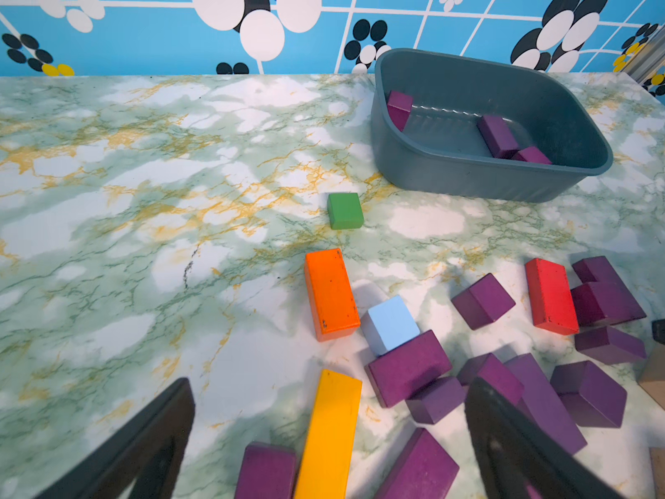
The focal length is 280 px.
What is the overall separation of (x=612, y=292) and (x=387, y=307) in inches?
8.28

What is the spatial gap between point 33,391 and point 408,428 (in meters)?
0.248

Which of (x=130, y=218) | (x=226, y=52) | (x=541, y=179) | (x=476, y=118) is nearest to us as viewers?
(x=130, y=218)

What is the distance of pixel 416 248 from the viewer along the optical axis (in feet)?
0.911

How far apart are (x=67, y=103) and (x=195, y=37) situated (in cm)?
15.4

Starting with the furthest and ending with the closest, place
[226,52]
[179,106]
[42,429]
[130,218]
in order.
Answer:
[226,52] → [179,106] → [130,218] → [42,429]

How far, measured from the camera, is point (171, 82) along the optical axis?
0.322m

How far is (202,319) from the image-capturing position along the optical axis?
213 millimetres

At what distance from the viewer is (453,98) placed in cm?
36.4

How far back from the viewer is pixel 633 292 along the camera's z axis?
29.7 centimetres

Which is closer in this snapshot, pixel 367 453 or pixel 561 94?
pixel 367 453

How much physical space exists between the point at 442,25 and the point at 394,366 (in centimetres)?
43.9

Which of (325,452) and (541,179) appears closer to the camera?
(325,452)

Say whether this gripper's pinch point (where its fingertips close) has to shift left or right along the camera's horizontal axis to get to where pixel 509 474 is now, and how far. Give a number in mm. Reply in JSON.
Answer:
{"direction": "right", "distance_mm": 53}

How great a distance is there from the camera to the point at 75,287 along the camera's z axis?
8.13 inches

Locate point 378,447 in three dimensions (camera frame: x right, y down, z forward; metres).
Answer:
(0.031, 0.125, 0.198)

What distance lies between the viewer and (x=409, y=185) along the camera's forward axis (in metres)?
0.293

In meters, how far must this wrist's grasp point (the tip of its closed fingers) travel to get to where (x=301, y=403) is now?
0.118

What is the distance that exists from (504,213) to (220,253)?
0.303 meters

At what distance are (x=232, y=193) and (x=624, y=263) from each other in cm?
42.3

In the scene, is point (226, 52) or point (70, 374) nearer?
point (70, 374)

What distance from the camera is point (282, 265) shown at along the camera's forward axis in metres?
0.244

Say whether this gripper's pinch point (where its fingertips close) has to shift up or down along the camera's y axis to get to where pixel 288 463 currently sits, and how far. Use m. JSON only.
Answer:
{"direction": "down", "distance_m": 0.066}

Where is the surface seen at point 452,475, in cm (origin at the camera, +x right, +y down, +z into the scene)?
(7.5, 13.3, 18.6)

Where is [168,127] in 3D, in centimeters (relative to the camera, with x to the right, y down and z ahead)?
(-17.7, -12.4, 29.1)

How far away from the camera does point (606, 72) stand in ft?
1.862

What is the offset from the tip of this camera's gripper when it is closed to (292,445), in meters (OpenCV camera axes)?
(-0.024, 0.075, 0.092)
